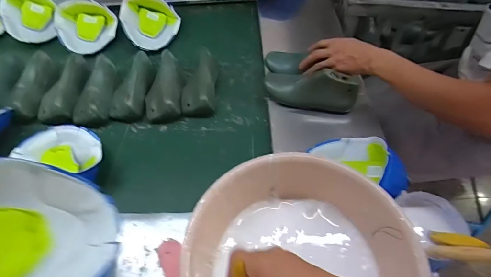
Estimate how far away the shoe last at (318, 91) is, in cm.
69.9
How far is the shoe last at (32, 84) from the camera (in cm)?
79.8
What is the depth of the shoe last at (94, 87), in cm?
77.5
